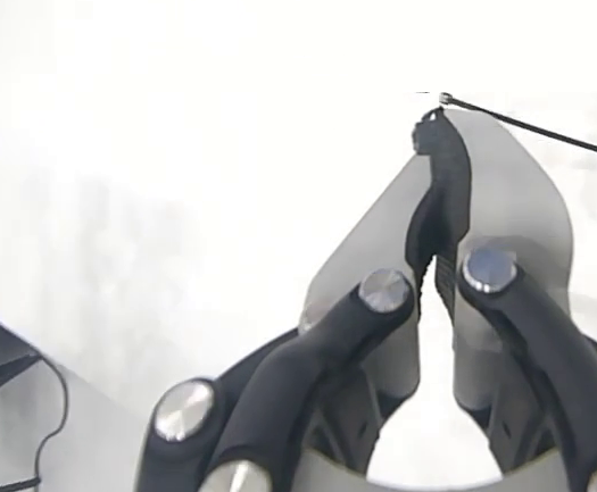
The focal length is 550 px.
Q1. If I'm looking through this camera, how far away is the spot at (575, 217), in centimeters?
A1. About 19.8 centimeters.

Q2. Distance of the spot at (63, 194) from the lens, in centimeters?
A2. About 52.7 centimeters.

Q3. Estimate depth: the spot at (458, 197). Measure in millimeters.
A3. About 99 millimeters.

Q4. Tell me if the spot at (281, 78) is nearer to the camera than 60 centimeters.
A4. Yep.

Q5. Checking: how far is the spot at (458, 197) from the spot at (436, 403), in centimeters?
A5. About 19.7 centimeters.

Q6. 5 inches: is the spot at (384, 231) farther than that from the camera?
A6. Nope.

